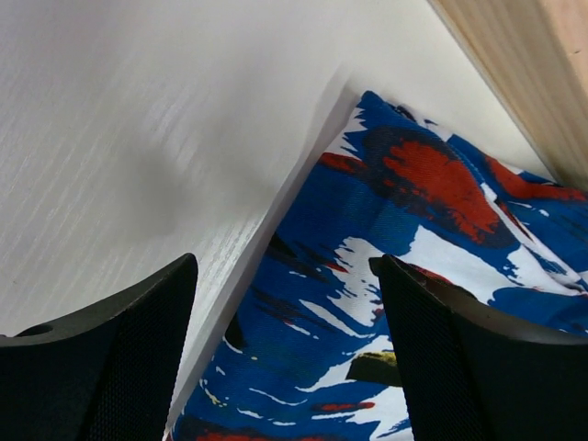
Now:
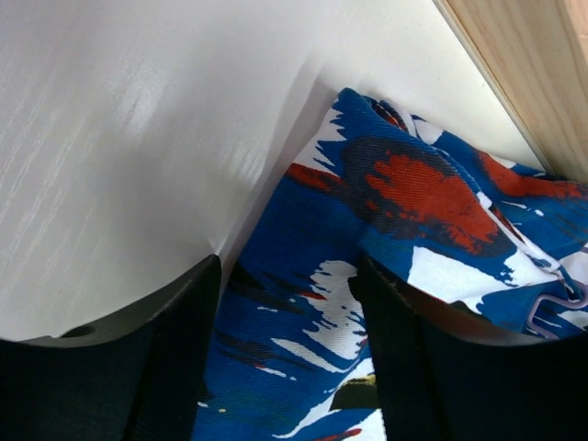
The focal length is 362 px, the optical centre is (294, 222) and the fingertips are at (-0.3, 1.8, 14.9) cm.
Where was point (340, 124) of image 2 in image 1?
[362, 118]
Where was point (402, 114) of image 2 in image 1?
[417, 117]
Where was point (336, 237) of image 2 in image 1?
[358, 214]
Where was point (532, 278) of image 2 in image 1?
[541, 283]
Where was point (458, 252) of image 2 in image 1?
[463, 240]
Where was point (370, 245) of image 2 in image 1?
[387, 218]
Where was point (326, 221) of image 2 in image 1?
[350, 199]
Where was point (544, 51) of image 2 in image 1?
[540, 68]
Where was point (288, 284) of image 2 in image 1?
[315, 255]
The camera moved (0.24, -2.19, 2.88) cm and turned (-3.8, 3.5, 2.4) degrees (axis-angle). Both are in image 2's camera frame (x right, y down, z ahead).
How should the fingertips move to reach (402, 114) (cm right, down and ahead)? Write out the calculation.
Same point in image 1: (417, 117)
Lens distortion: small
Corrected for the turn = (417, 117) rotated by (3.8, -3.5, -2.4) degrees = (390, 88)
Parallax in y = 88 - 114 = -26 px
Pixels from centre = 88 - 222 = -134 px
Depth = (focal length * move down - pixels from centre * move ahead) / parallax = (362 * (-2.19) - (-134) * 2.88) / (-26) = (-792.78 - (-385.92)) / (-26) = -406.86 / (-26) = 15.6 cm
Right of the camera = (x - centre x) * depth / focal length = (402 - 294) * 15.6 / 362 = 4.7 cm
Down from the camera = (y - centre y) * depth / focal length = (114 - 222) * 15.6 / 362 = -4.7 cm
Offset = (right, down, depth) - fingertips = (4.7, -4.7, 15.6) - (-0.3, 1.8, 14.9) = (5.0, -6.5, 0.7) cm
Between the fingers? no
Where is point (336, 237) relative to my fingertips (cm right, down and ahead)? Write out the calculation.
Same point in image 1: (358, 214)
Lens distortion: small
Corrected for the turn = (358, 214) rotated by (3.8, -3.5, -2.4) degrees = (335, 188)
Parallax in y = 188 - 237 = -49 px
Pixels from centre = 188 - 222 = -34 px
Depth = (focal length * move down - pixels from centre * move ahead) / parallax = (362 * (-2.19) - (-34) * 2.88) / (-49) = (-792.78 - (-97.92)) / (-49) = -694.86 / (-49) = 14.2 cm
Right of the camera = (x - centre x) * depth / focal length = (336 - 294) * 14.2 / 362 = 1.6 cm
Down from the camera = (y - centre y) * depth / focal length = (237 - 222) * 14.2 / 362 = 0.6 cm
Offset = (right, down, depth) - fingertips = (1.6, 0.6, 14.2) - (-0.3, 1.8, 14.9) = (1.9, -1.2, -0.7) cm
Between the fingers? maybe
